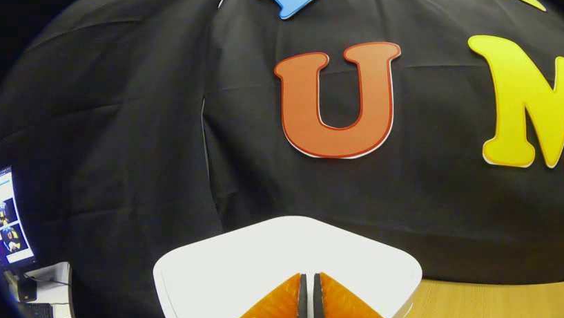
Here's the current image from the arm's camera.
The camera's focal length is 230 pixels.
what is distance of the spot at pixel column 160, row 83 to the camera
~572mm

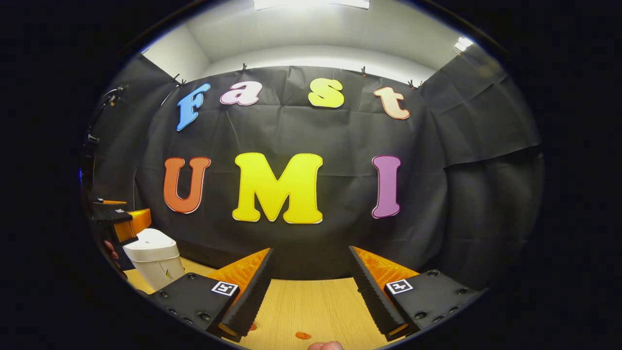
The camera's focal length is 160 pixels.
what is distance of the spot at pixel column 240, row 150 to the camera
~612mm

